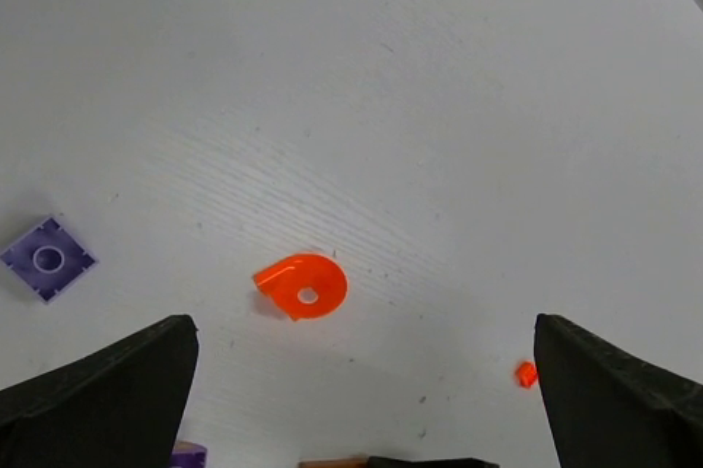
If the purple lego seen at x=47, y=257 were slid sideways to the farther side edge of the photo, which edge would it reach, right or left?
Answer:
right
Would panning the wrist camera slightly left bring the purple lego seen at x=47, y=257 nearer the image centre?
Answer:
yes
